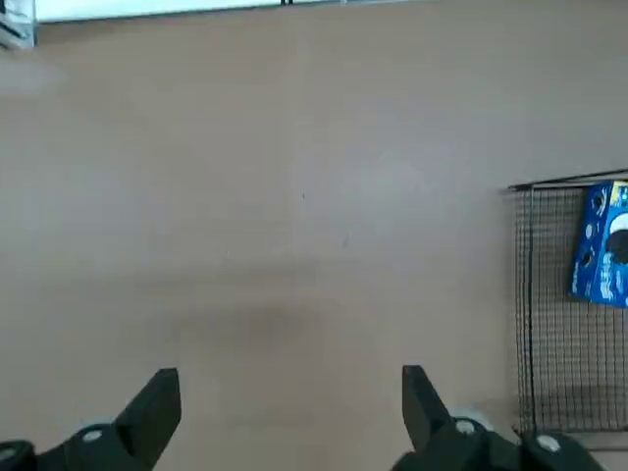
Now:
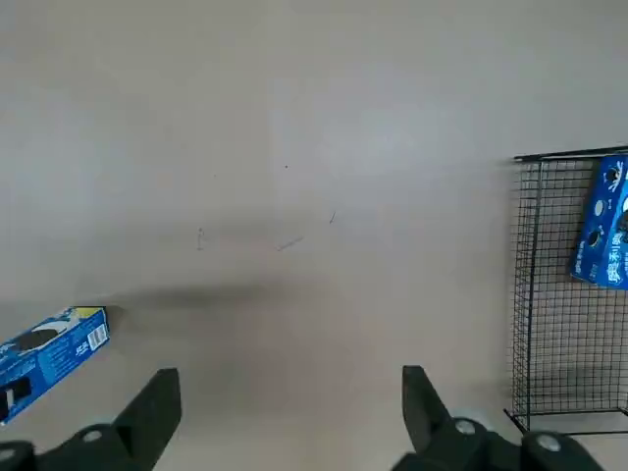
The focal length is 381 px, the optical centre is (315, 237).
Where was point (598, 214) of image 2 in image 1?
[588, 237]
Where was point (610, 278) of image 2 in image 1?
[604, 295]
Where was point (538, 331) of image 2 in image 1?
[540, 349]
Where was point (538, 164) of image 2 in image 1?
[530, 192]
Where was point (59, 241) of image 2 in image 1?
[98, 264]
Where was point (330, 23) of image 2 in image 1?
[340, 73]
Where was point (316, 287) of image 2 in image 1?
[329, 306]
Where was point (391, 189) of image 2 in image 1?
[396, 216]
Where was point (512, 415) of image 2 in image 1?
[520, 433]
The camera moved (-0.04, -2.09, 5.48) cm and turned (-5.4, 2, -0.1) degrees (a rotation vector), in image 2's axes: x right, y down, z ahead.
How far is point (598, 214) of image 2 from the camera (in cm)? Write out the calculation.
In image 1: (588, 237)
Lens distortion: small
Corrected for the turn = (588, 237) rotated by (5.4, -2, 0.1) degrees = (570, 202)
Disparity in x = 570 - 598 = -28 px
Pixels from centre = 570 - 315 = 255 px
Depth = (focal length * move right - pixels from centre * move ahead) / disparity = (381 * (-0.04) - 255 * 5.48) / (-28) = (-15.24 - 1397.4) / (-28) = -1412.64 / (-28) = 50.5 cm
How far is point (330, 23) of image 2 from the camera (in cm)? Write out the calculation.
In image 1: (340, 73)
Lens distortion: small
Corrected for the turn = (340, 73) rotated by (5.4, -2, 0.1) degrees = (328, 29)
Disparity in y = 29 - 23 = 6 px, too small to triangulate
Depth ≈ 51.1 cm
